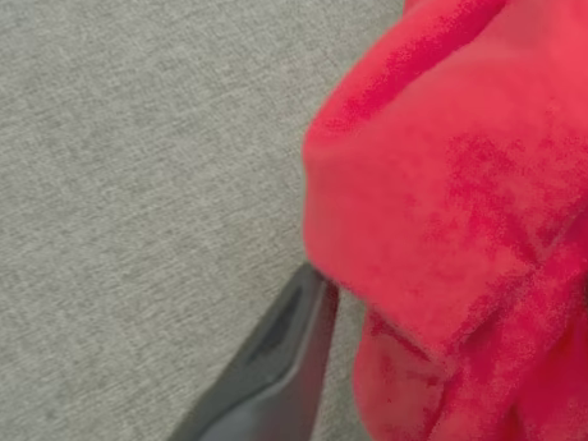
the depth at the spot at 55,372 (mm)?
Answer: Somewhere near 164 millimeters.
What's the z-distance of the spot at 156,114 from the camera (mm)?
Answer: Roughly 198 millimeters from the viewpoint.
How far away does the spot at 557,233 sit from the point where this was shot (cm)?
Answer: The camera is 8.5 centimeters from the spot at 557,233.
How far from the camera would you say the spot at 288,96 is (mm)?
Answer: About 199 millimeters from the camera.
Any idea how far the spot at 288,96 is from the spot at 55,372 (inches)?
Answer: Straight line: 3.9 inches.
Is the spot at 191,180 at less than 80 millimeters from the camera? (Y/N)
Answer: N
